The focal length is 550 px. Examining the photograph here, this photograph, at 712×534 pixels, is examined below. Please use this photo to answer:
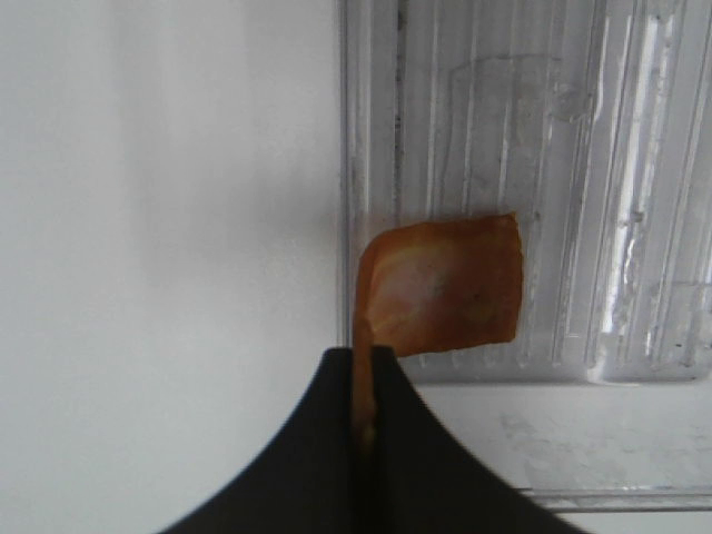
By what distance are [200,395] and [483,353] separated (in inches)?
3.82

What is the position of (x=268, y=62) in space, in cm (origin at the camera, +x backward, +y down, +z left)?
(-15.8, -5.1, 2.4)

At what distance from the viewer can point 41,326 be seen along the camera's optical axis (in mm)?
179

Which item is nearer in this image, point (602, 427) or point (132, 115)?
point (132, 115)

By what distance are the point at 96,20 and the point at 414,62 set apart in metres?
0.090

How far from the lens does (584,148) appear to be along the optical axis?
166mm

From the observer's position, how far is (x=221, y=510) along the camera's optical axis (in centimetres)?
6.4

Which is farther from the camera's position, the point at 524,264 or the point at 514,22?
the point at 524,264

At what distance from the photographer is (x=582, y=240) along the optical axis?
6.87 inches

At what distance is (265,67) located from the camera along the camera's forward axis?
0.519 ft

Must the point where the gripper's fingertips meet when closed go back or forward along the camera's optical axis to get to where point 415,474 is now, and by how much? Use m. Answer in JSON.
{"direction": "back", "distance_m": 0.049}

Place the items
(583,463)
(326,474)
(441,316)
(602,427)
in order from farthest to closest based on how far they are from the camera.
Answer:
1. (602,427)
2. (441,316)
3. (583,463)
4. (326,474)

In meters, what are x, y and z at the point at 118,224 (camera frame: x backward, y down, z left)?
(-0.171, -0.006, 0.073)

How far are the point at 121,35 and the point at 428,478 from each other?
143 mm

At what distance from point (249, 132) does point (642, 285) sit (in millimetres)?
134

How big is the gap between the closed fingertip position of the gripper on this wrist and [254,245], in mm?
69

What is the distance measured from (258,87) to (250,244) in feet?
0.157

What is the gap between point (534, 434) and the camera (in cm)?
19.5

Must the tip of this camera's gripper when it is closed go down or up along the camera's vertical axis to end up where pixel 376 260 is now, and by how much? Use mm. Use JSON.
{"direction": "up", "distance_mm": 26}

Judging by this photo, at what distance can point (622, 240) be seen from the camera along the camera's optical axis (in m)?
0.175

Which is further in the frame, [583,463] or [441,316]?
[441,316]

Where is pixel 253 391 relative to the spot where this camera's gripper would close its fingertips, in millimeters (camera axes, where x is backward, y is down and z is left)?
(-67, 19, 34)

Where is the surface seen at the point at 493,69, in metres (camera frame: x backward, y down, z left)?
(-0.159, -0.050, -0.040)

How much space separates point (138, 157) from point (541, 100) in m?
0.120

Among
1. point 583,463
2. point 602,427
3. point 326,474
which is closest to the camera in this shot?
point 326,474

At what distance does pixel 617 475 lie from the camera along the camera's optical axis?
151 millimetres

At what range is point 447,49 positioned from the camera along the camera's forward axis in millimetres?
157
